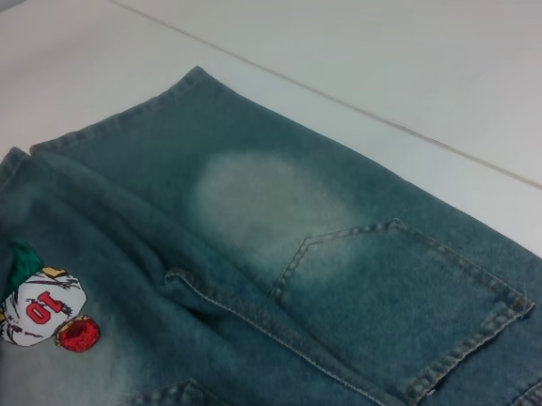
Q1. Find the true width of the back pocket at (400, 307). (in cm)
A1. approx. 12.7 centimeters

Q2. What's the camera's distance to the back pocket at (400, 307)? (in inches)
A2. approx. 13.5 inches

